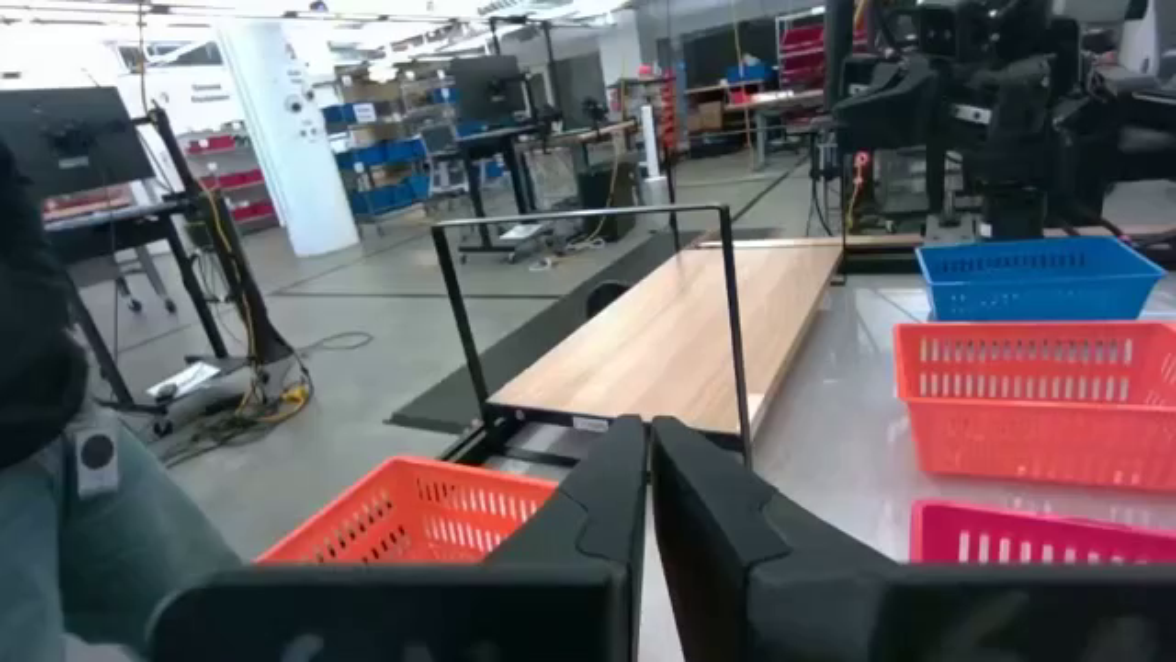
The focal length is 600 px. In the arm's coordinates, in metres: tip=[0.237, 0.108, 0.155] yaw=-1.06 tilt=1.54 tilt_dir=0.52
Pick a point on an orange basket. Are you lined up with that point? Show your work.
Orange basket: at (427, 512)
Going straight down, the gripper lands: below the picture
Offset right in the picture ≈ -0.141 m
Offset up in the picture ≈ 0.202 m
Picture right, in the arm's axes = (cos(yaw), sin(yaw)) = (cos(-1.06), sin(-1.06)) = (0.489, -0.872)
Picture up, in the arm's axes = (-sin(yaw), cos(yaw)) = (0.872, 0.489)
Move = offset right × picture right + offset up × picture up = -0.141 × (0.489, -0.872) + 0.202 × (0.872, 0.489) = (0.107, 0.222) m
Goal = tip + move = (0.237, 0.108) + (0.107, 0.222) = (0.344, 0.330) m
Distance to move = √(0.107² + 0.222²) = 0.246 m
Lined up (within 0.02 m)? 0.246 ≥ 0.02, so no
